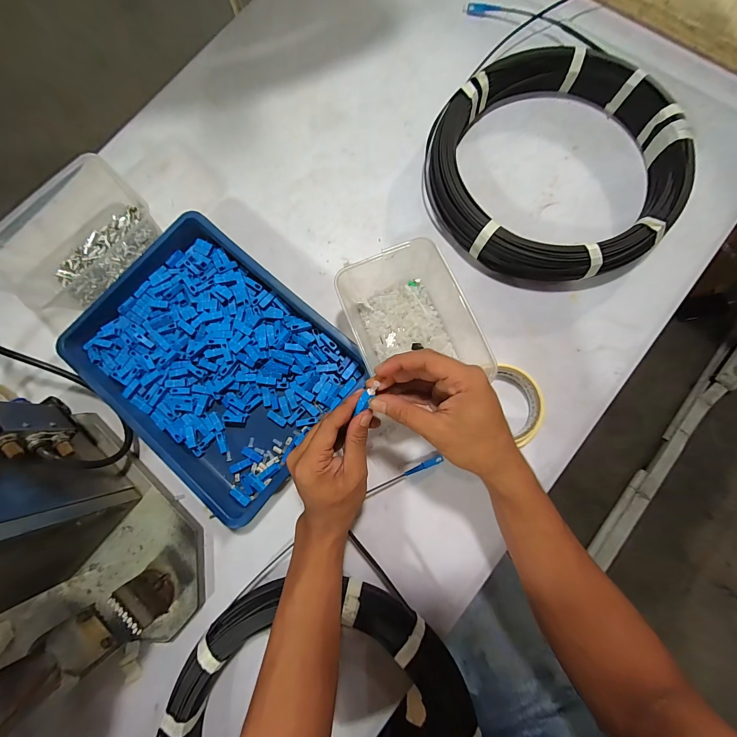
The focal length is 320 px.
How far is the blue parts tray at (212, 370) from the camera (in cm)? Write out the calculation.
Endpoints: (104, 292), (288, 477)
True size: about 31.7 cm
Apparent size = sqrt((288 - 104)^2 + (477 - 292)^2) = 261 px
Depth = focal length * true size / apparent size = 320 * 31.7 / 261 = 38.9 cm
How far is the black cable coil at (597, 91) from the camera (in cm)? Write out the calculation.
Endpoints: (423, 164), (695, 164)
True size: about 33.4 cm
Apparent size = 695 - 423 = 272 px
Depth = focal length * true size / apparent size = 320 * 33.4 / 272 = 39.3 cm
